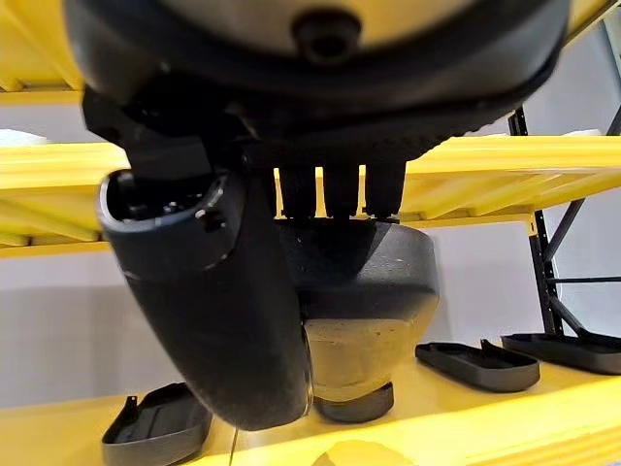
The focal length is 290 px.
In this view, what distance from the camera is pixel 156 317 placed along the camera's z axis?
0.218ft

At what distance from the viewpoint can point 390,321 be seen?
0.317 feet

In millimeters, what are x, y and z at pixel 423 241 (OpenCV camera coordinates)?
(42, 0, 107)

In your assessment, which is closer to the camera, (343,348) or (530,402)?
(343,348)

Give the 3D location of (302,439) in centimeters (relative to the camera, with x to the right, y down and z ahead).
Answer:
(-0.7, 23.2, 34.0)

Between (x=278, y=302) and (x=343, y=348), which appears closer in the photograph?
(x=278, y=302)

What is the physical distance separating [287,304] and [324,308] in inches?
0.68

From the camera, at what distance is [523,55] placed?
0.045m

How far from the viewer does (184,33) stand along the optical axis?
0.142 feet

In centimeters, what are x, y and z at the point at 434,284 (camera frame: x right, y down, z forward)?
(4.3, 1.5, 10.1)

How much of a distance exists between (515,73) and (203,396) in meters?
0.103

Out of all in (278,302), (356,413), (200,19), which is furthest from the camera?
(356,413)

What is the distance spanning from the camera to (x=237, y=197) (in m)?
0.063

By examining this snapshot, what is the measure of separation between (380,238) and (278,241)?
0.043 meters

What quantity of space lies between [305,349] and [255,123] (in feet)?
0.223

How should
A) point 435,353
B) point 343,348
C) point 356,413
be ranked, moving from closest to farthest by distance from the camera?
point 343,348 → point 356,413 → point 435,353

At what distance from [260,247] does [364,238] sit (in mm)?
46

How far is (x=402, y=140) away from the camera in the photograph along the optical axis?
64mm

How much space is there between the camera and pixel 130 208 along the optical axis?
0.201ft

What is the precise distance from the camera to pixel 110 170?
0.327m

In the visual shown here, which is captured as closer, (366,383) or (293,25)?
(293,25)

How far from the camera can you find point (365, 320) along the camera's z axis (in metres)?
0.095

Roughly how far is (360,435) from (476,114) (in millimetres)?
382
